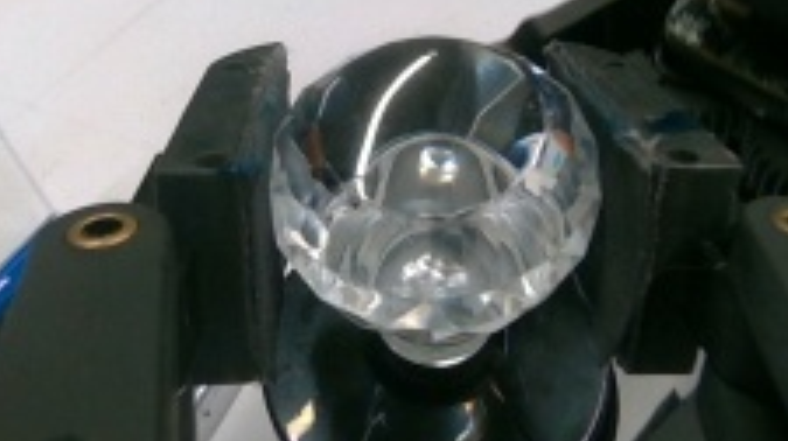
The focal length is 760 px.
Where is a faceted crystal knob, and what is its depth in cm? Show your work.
Location: (436, 176)
Edge pixels: (322, 297), (545, 74)
Size in the image = √((545 - 322)² + (297 - 74)²) = 315 px
Actual size ≈ 4.0 cm
Depth = focal length · actual size / size in the image = 760 · 4.0 / 315 = 9.7 cm
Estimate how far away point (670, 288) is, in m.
0.085
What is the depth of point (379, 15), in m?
0.431
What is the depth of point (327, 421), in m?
0.116
